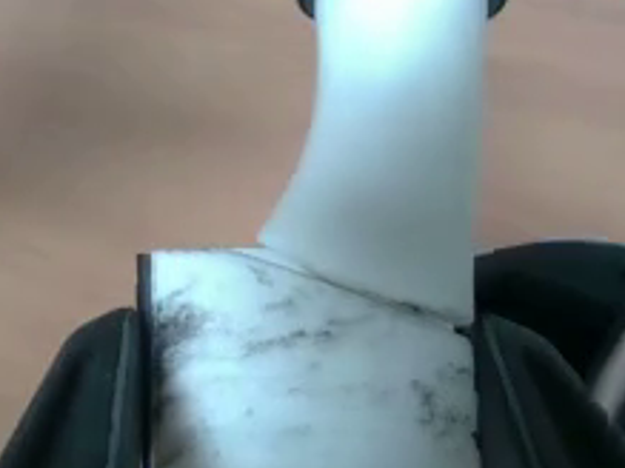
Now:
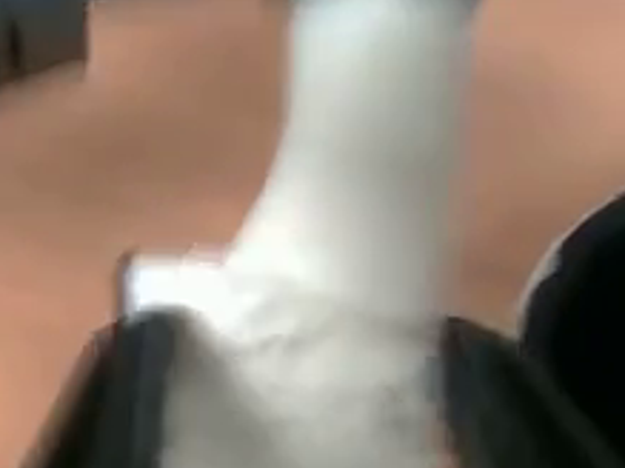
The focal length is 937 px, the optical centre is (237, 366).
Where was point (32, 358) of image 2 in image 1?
out of view
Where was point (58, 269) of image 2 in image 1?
out of view
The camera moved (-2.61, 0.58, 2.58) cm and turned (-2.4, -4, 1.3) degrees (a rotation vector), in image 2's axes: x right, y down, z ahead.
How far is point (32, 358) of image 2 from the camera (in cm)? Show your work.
In image 1: out of view, so can't triangulate
Estimated depth ≈ 56.3 cm
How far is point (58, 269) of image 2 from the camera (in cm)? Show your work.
In image 1: out of view, so can't triangulate
Estimated depth ≈ 60.2 cm
